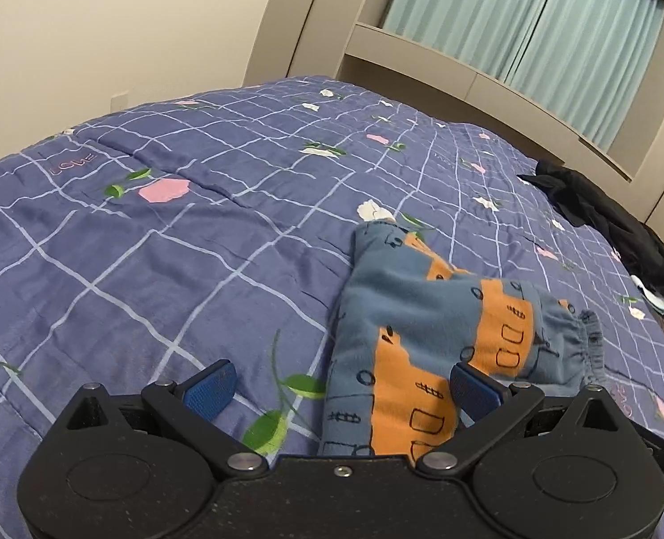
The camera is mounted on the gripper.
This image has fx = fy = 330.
What is the depth value of the point at [231, 135], in cm? No need to be exact. Don't use digits. Answer: Thirty-eight centimetres.
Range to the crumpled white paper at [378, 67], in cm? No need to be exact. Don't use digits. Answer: Not in the image.
